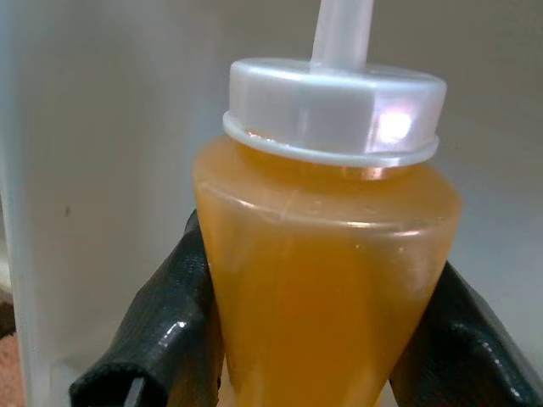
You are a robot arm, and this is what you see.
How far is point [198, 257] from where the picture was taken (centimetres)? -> I'd estimate 6.3 centimetres.
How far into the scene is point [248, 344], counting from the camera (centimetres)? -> Somewhere near 6.1 centimetres.
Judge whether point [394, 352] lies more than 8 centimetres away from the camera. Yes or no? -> No
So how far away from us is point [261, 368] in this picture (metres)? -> About 0.061 metres from the camera.
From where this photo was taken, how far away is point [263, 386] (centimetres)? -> 6.3 centimetres.
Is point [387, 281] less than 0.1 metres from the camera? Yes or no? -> Yes
